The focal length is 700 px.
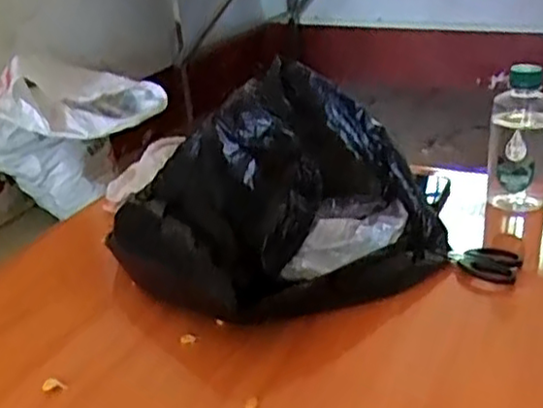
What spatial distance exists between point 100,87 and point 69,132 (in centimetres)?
23.0

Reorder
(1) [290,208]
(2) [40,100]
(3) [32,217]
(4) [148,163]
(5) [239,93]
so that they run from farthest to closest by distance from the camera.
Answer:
1. (3) [32,217]
2. (2) [40,100]
3. (4) [148,163]
4. (5) [239,93]
5. (1) [290,208]

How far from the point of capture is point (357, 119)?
706 mm

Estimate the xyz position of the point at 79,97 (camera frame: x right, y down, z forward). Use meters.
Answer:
(-0.609, -0.338, 2.234)

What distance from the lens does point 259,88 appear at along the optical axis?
64.3cm

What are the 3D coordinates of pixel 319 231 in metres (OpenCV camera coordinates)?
(0.045, 0.026, 0.653)

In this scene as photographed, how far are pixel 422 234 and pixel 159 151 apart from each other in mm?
320

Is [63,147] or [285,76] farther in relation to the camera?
[63,147]

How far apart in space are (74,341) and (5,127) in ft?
5.80

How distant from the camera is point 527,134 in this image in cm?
72.7

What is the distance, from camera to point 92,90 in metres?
2.26

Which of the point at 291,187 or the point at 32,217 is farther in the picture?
the point at 32,217

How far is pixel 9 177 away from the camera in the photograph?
2.45m

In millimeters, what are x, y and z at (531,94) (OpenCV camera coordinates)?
(265, -111, 709)

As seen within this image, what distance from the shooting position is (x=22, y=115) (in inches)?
83.82

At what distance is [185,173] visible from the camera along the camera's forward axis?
0.72 meters

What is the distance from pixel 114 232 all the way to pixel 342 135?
0.25m

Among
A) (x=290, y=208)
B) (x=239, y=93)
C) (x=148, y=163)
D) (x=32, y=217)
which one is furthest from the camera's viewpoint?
(x=32, y=217)

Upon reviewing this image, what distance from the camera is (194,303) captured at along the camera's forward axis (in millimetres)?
581

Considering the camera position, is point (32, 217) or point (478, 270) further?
point (32, 217)

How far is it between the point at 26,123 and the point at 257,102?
1679 mm

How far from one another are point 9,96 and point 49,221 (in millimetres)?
607

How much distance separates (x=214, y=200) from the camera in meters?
0.69
